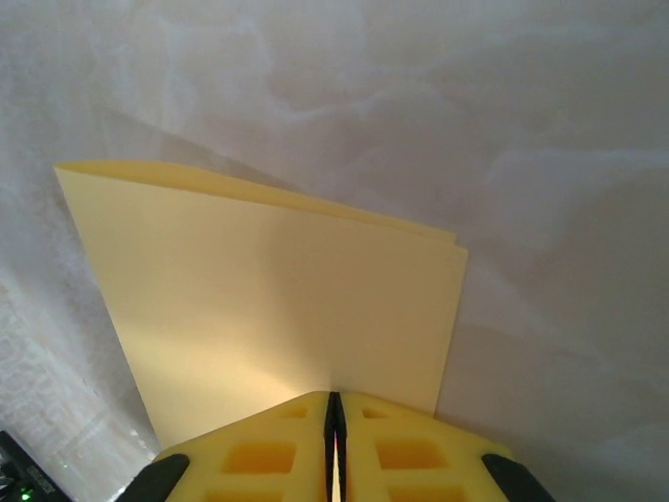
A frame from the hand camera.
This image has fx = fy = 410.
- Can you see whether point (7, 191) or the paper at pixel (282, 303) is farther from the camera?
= point (7, 191)
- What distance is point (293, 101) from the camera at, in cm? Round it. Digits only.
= 7
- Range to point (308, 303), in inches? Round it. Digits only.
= 3
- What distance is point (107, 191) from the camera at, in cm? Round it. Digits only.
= 10
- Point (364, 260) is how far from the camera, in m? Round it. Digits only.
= 0.07
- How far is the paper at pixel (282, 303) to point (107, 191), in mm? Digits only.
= 54
